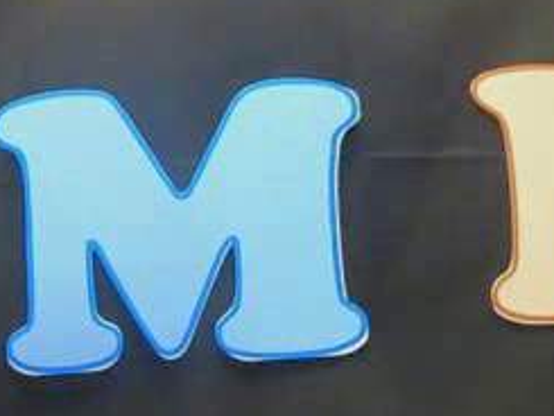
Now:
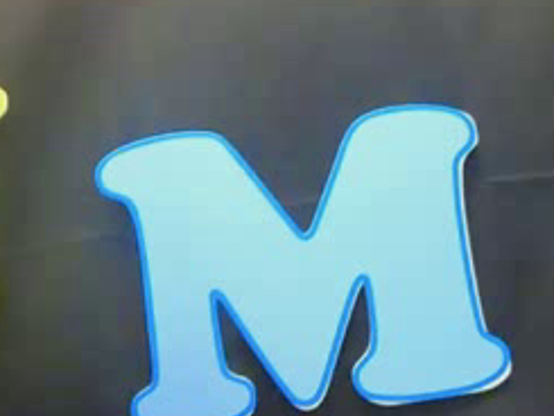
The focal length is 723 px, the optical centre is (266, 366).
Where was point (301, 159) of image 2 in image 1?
[188, 123]
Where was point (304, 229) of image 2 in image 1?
[181, 189]
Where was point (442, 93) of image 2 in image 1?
[332, 69]
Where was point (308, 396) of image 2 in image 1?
[172, 347]
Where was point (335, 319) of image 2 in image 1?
[203, 277]
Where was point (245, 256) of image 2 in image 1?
[124, 211]
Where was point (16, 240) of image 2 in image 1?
out of view
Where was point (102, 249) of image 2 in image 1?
out of view
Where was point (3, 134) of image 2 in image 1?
out of view
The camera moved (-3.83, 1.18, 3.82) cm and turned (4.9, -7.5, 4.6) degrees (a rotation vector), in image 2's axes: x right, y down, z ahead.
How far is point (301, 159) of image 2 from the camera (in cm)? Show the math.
Same point in image 1: (188, 123)
Lens distortion: too large to triangulate
Depth by eye ≈ 61.1 cm
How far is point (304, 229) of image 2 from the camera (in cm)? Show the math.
Same point in image 1: (181, 189)
Lens distortion: too large to triangulate
Depth by eye ≈ 61.2 cm
